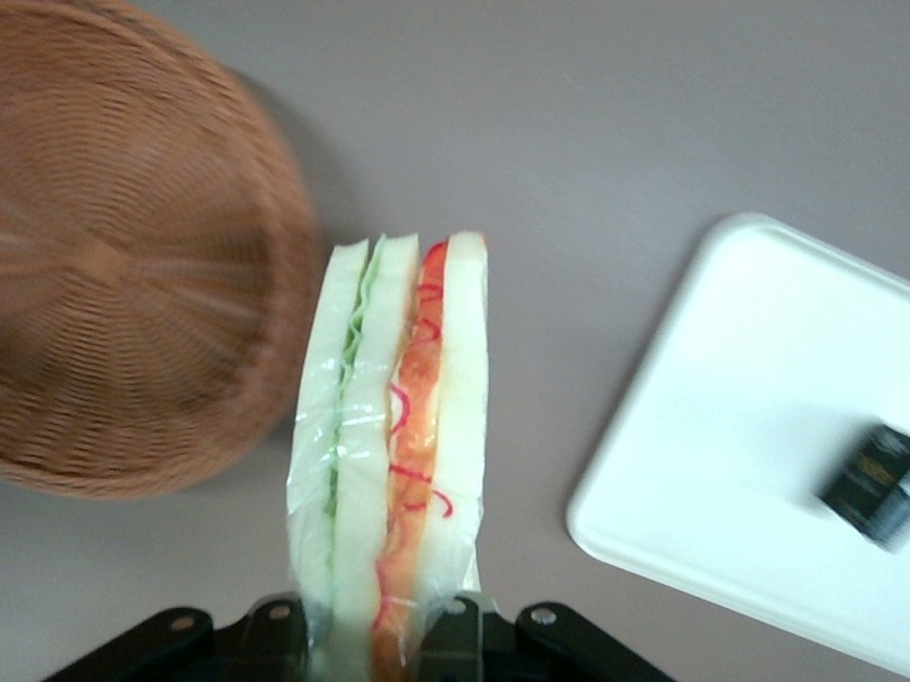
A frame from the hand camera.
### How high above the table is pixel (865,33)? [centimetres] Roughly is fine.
0

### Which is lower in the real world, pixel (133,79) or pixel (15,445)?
pixel (133,79)

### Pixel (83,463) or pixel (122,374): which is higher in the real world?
pixel (83,463)

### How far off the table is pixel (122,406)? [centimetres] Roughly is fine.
2

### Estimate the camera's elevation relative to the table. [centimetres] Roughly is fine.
37

